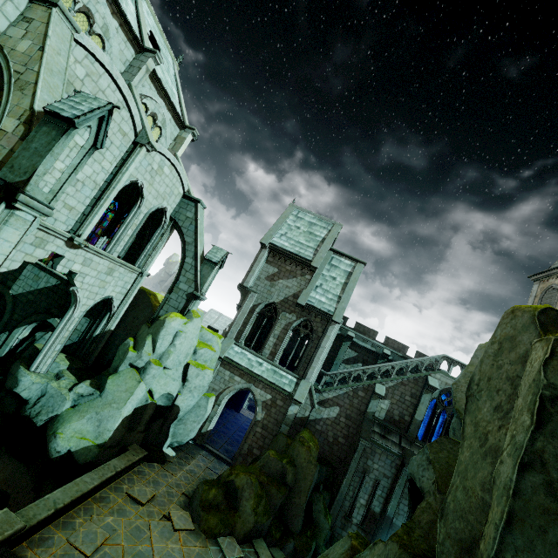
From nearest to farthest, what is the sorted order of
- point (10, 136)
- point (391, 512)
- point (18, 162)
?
point (18, 162)
point (10, 136)
point (391, 512)

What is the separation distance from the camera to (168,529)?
12.0 meters

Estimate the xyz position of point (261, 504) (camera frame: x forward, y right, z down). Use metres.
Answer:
(14.44, -0.88, 11.66)

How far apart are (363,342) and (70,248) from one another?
21887 millimetres

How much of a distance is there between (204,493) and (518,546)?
48.8 ft

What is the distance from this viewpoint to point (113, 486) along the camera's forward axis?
12.9 meters

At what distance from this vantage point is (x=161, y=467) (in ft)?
52.0

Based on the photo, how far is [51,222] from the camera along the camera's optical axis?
41.7 feet

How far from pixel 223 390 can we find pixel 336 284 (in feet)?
40.7

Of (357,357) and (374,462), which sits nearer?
(374,462)

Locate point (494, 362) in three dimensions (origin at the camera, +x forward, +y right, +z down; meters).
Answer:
(5.41, 4.19, 1.62)

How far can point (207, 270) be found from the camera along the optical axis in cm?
1889

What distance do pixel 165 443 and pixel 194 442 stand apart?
334cm

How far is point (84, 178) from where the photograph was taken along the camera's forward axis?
1321 cm

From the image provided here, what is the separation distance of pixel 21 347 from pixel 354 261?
25.8m

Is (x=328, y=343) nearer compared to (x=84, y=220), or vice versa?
(x=84, y=220)

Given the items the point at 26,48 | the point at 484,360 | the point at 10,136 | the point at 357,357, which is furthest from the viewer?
the point at 357,357

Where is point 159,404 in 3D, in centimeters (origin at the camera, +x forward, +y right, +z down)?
(1697, -724, 761)

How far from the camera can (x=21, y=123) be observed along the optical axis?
771 centimetres

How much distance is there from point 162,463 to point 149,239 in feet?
46.2

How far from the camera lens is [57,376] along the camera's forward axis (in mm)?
16016

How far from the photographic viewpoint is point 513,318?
5.42 metres

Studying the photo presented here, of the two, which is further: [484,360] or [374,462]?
[374,462]
